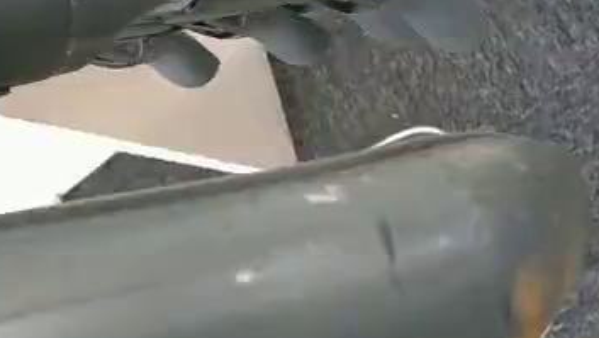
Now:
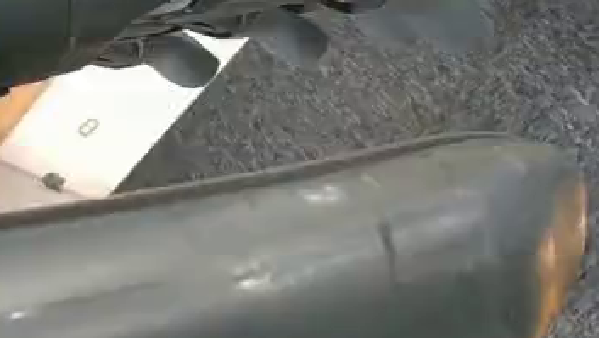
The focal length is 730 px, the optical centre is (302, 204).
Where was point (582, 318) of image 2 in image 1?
out of view
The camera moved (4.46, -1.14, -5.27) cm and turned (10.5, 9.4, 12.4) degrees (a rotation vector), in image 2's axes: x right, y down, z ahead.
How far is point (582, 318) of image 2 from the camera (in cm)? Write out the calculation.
Match in image 1: out of view, so can't triangulate
Estimated depth ≈ 66.2 cm
